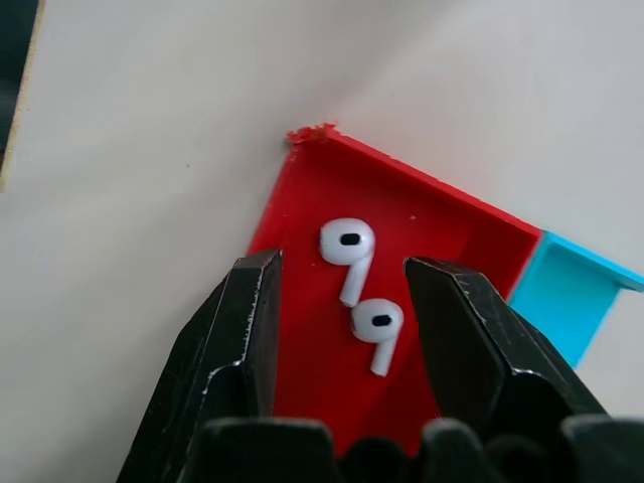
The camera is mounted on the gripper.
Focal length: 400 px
<question>How far back from the lens is the spot at <343, 183>?
[A] 12.4 centimetres
[B] 8.1 centimetres</question>
<answer>A</answer>
<question>If I'm looking through this camera, how far away is the spot at <136, 187>?
[A] 6.0 centimetres
[B] 11.8 centimetres</question>
<answer>B</answer>
<question>Can you measure the spot at <281, 172> to the spot at <136, 187>?
[A] 2.4 centimetres
[B] 4.4 centimetres</question>
<answer>B</answer>
